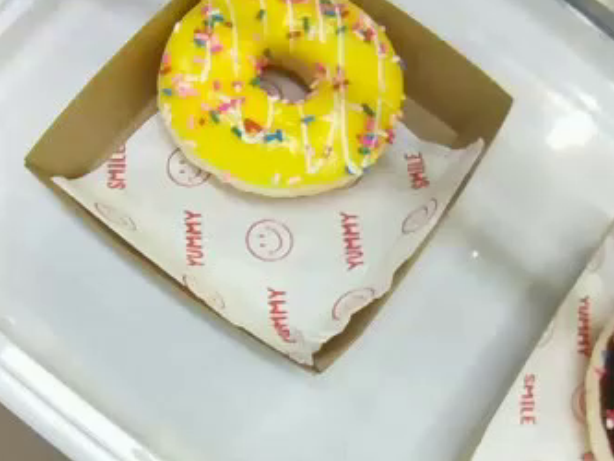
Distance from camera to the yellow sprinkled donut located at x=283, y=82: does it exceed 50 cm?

no

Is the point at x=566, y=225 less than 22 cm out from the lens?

no

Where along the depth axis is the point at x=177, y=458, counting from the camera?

22.6 cm or so.

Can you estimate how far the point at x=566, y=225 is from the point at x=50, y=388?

About 22.3 cm.

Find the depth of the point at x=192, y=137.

Its depth is about 23.8 cm.

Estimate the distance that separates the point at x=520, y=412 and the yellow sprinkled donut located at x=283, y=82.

Around 16.2 cm, point to point.

